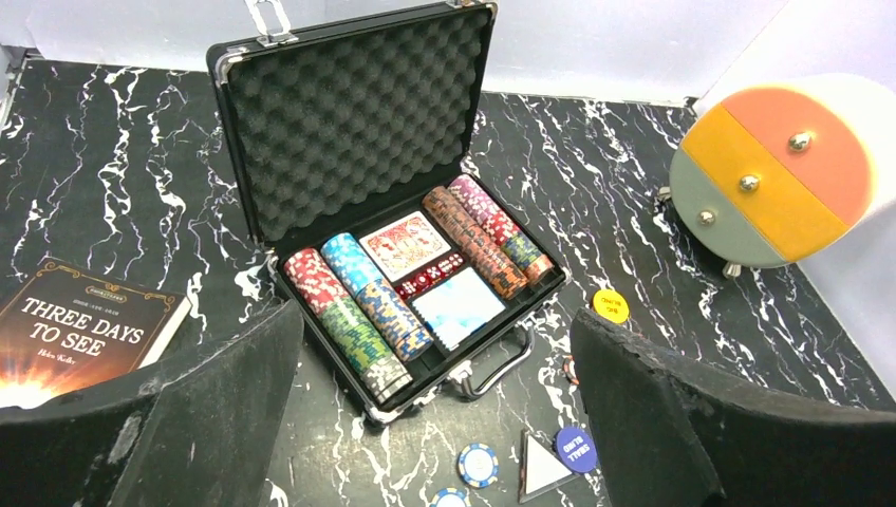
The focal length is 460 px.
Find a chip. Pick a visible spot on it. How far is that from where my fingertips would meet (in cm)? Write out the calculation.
Where the fingertips would meet: pixel (432, 312), depth ≈ 14.9 cm
Chip: pixel (477, 459), depth ≈ 44.5 cm
Forward = object depth − fingertip depth = 44.5 − 14.9 = 29.6 cm
Right of the fingertips ≈ 3.9 cm
Down from the fingertips ≈ 18.0 cm
Distance = √(forward² + right² + down²) = √(29.6² + 3.9² + 18.0²) = 34.9 cm
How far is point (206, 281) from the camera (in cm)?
47.8
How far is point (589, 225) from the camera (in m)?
0.671
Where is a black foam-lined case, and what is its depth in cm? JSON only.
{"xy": [347, 95], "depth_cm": 43.1}
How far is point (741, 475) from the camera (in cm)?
6.5
